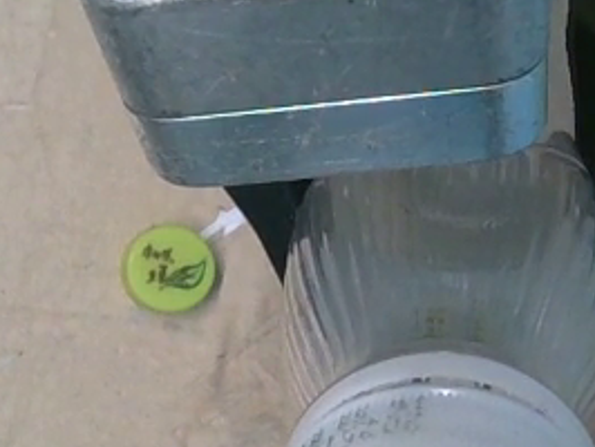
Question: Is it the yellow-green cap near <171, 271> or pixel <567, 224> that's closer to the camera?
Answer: pixel <567, 224>

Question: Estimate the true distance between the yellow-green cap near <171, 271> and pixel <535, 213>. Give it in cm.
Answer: 17.8

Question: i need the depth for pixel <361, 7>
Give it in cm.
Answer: 7.4

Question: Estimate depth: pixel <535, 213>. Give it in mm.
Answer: 141

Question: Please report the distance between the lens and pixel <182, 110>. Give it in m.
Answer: 0.083

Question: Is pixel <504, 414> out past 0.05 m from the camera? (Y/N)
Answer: Y

